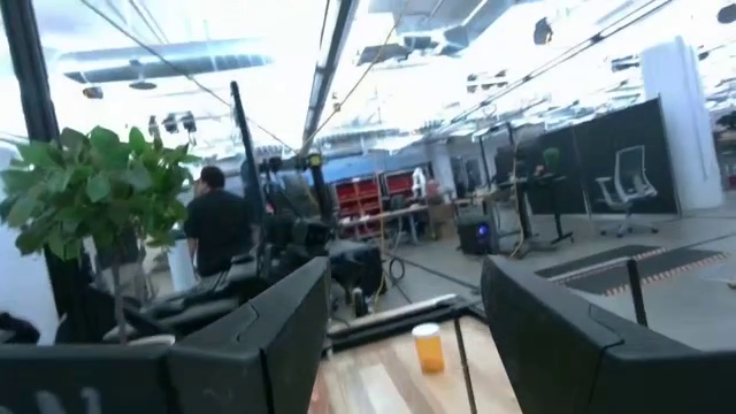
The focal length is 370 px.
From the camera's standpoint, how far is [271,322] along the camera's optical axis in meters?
0.066

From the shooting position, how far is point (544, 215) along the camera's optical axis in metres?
4.857

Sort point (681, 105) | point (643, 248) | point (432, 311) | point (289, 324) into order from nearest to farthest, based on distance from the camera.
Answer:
1. point (289, 324)
2. point (432, 311)
3. point (643, 248)
4. point (681, 105)

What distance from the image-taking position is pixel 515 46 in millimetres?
4716

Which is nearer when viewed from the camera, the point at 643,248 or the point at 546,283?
the point at 546,283

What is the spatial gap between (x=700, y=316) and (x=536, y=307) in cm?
311.9

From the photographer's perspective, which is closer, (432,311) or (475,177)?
(432,311)

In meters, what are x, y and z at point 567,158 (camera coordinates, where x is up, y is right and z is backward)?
(0.680, 2.656, -4.969)

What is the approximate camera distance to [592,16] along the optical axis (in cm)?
437.2

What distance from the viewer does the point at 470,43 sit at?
4.530m

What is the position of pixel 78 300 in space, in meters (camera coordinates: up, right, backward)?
(-0.157, -0.496, -0.626)

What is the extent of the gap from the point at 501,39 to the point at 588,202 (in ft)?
7.899

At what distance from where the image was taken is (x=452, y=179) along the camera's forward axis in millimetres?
4949

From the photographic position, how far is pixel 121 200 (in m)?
0.462

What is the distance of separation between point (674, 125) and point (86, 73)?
21.354ft

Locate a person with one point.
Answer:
[219,230]

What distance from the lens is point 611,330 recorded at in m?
0.061

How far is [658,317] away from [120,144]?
3.062 m
